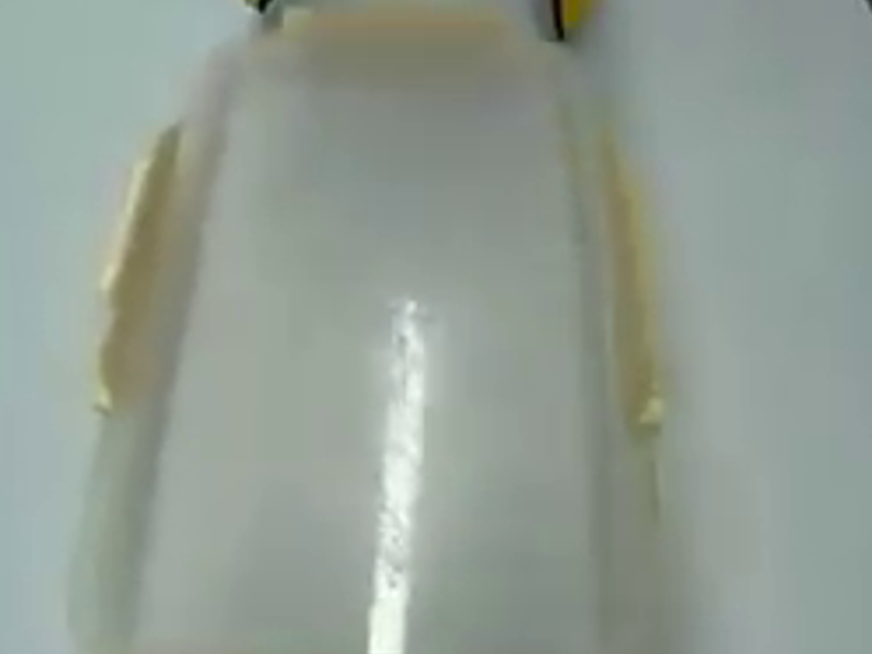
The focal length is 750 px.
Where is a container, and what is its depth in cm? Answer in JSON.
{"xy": [365, 578], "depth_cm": 13.8}
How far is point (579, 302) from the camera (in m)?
0.16
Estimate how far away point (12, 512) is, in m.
0.14
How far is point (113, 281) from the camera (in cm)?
16.5
